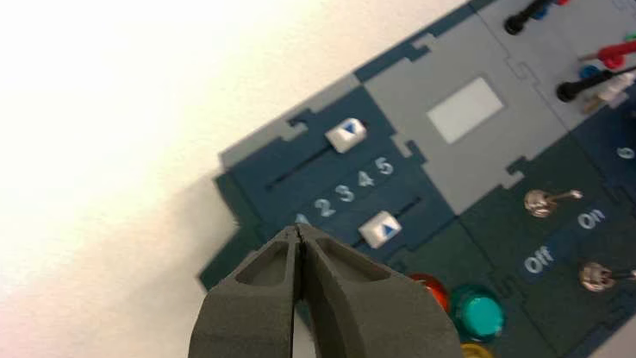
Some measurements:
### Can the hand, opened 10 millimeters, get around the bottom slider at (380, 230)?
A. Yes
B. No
B

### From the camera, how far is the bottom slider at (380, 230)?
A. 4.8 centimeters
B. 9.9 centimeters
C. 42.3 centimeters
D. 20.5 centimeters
D

